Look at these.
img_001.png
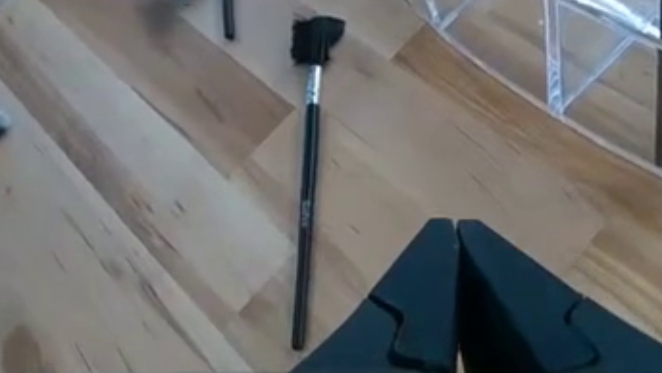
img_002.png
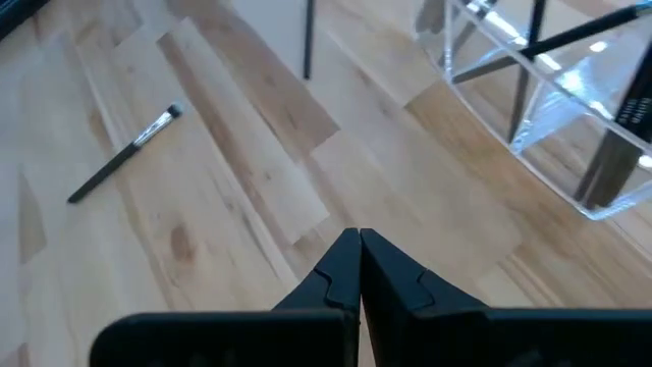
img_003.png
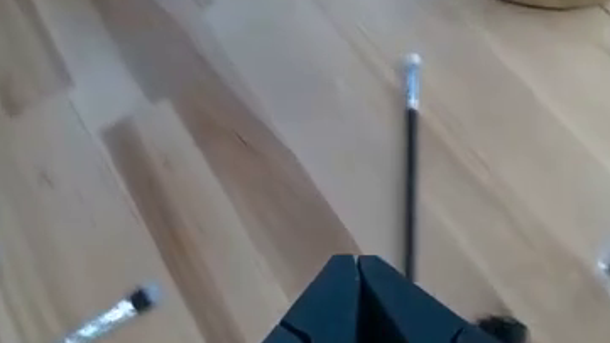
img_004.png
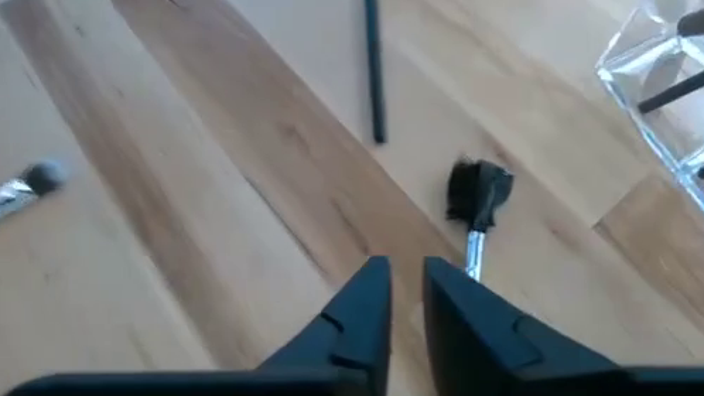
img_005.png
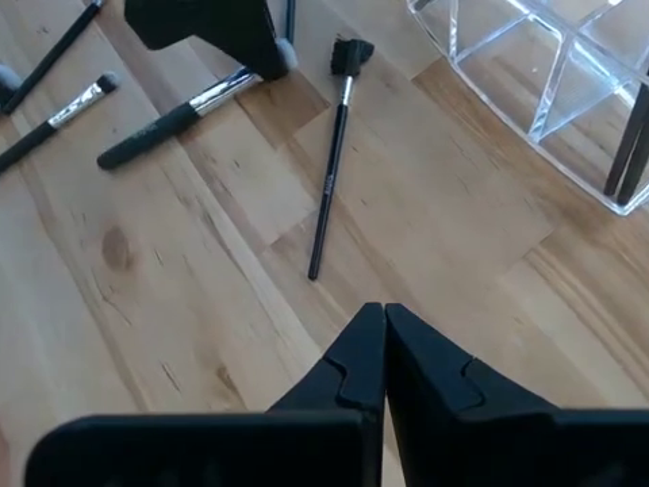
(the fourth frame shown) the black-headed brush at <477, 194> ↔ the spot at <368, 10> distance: 0.103 meters
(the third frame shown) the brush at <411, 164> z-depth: 0.294 meters
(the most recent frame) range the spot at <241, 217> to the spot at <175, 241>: 0.041 meters
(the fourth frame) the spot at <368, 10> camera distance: 0.210 meters
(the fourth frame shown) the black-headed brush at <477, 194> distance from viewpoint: 0.168 meters
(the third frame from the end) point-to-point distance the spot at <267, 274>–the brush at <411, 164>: 0.096 meters
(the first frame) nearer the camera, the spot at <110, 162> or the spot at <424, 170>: the spot at <424, 170>
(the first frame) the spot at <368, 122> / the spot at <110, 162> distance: 0.126 meters
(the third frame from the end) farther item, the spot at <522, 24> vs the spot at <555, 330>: the spot at <522, 24>
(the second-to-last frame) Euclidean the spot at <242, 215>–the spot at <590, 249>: 0.128 meters
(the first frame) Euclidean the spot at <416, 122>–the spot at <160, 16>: 0.160 meters
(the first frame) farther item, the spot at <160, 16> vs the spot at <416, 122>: the spot at <160, 16>
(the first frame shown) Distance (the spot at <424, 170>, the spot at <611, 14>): 0.106 meters
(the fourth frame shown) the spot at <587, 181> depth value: 0.172 meters
